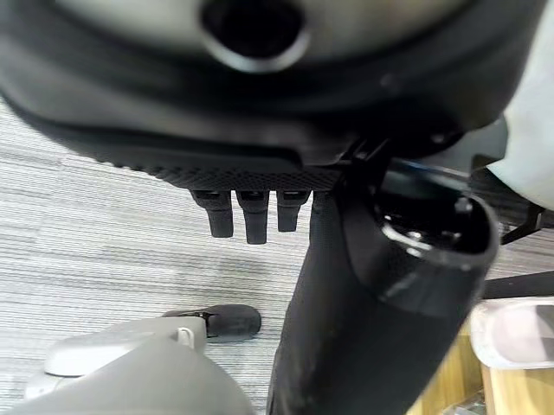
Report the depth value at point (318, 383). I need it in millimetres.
77
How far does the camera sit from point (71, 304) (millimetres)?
500
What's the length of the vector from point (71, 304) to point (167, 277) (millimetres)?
176
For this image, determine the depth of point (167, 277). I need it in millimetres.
537
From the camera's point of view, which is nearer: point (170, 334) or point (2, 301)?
point (170, 334)
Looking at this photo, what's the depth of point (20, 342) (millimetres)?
475
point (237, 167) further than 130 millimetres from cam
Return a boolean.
False
